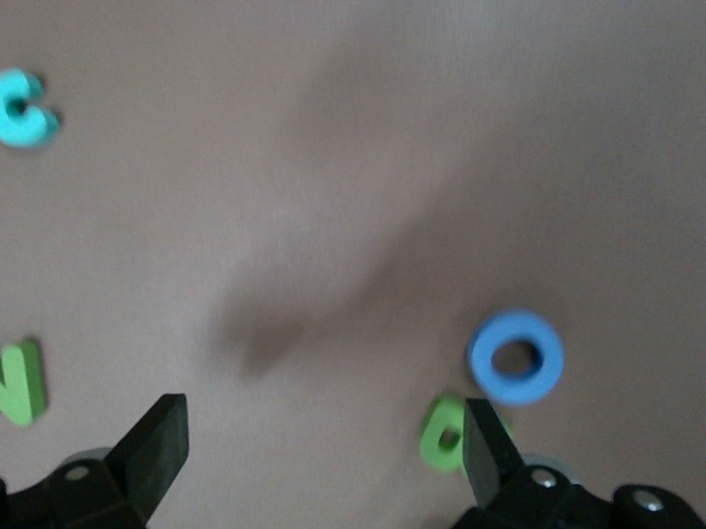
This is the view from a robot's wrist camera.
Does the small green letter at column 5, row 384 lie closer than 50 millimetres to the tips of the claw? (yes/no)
no

